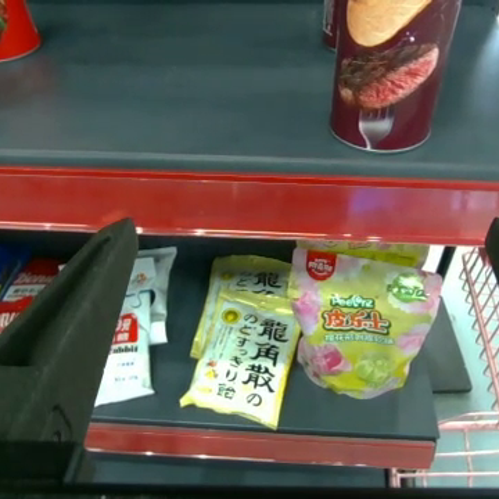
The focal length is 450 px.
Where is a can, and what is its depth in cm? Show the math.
Pixel: (394, 32)
Edges: (335, 70), (440, 77)
Apparent size = √((440 - 335)² + (77 - 70)²) = 105 px
Real size ≈ 5.8 cm
Depth = focal length × real size / apparent size = 450 × 5.8 / 105 = 24.9 cm
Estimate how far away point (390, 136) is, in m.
0.27
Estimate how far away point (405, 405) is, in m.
0.59
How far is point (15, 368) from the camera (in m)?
0.08
